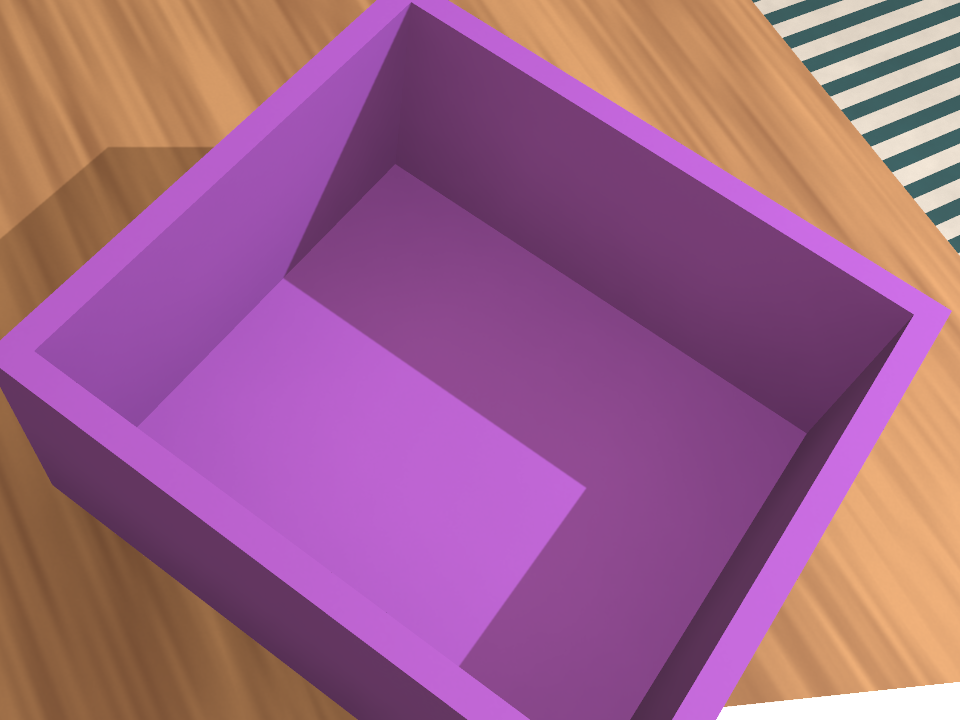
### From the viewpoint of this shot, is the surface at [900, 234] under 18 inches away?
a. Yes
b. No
a

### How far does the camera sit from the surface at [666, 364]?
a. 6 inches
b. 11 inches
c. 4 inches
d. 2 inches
b

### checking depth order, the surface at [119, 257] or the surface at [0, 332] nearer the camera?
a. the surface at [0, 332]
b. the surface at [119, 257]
b

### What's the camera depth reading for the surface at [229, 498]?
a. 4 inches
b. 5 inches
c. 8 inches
c

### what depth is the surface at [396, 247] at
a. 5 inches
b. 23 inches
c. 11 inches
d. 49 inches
c

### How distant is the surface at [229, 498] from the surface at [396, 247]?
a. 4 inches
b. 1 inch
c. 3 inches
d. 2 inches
a

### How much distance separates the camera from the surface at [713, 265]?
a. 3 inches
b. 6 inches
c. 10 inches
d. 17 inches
c

